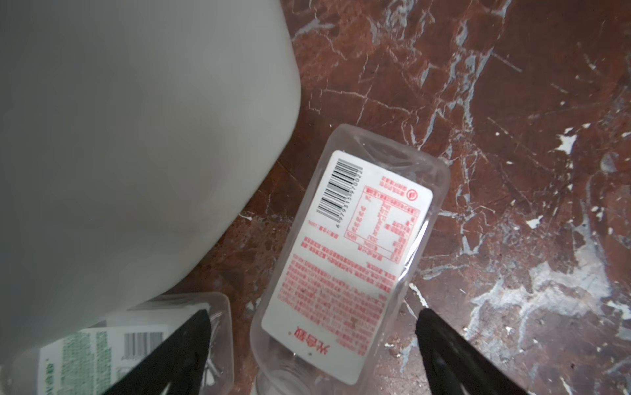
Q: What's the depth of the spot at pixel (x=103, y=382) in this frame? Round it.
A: Around 13 centimetres.
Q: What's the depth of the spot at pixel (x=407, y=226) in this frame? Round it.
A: Around 10 centimetres.
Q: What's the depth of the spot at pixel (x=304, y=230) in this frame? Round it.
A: Around 11 centimetres.
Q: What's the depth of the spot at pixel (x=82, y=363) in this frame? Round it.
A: Around 13 centimetres.
